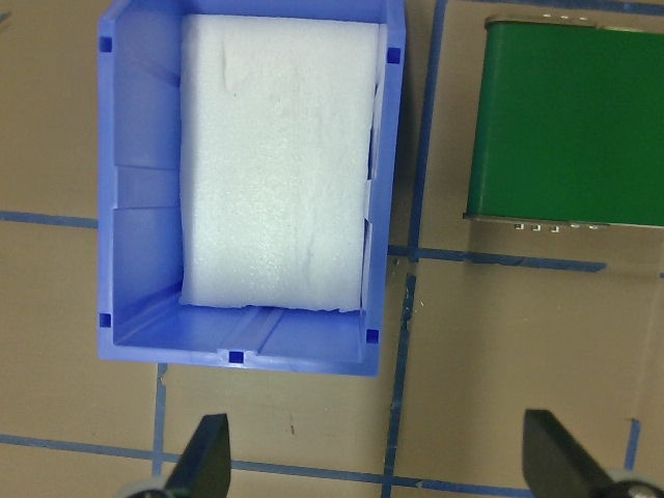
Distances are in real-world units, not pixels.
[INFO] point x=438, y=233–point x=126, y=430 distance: 14.9 inches
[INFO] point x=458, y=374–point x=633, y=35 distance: 12.9 inches
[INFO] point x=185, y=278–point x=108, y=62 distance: 7.7 inches
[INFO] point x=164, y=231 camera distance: 16.4 inches
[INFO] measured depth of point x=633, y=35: 14.6 inches
